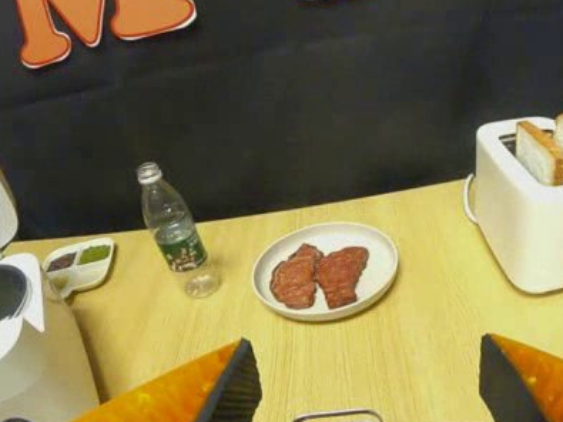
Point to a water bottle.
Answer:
(176, 228)

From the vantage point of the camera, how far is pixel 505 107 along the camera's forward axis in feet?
2.390

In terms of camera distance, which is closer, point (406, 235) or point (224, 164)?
point (406, 235)

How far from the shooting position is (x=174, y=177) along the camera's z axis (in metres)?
0.872

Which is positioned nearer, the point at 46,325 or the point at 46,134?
the point at 46,325

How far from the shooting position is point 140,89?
30.17 inches

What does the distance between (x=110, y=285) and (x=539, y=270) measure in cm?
66.0

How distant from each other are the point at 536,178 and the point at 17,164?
0.988 m

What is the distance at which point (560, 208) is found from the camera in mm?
396

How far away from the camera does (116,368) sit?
0.562 metres

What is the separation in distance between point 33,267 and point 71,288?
227 millimetres

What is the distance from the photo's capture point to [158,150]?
0.839 meters

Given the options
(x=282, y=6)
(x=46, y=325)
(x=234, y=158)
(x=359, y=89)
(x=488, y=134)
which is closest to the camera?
(x=46, y=325)

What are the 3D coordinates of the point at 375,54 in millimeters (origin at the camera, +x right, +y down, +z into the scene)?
(151, -290, 699)

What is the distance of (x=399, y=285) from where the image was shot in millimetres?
581

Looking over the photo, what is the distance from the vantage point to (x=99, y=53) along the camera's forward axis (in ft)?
2.389

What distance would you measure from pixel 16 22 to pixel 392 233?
809 mm

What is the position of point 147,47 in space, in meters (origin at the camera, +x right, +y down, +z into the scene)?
(-0.241, -0.306, 0.718)
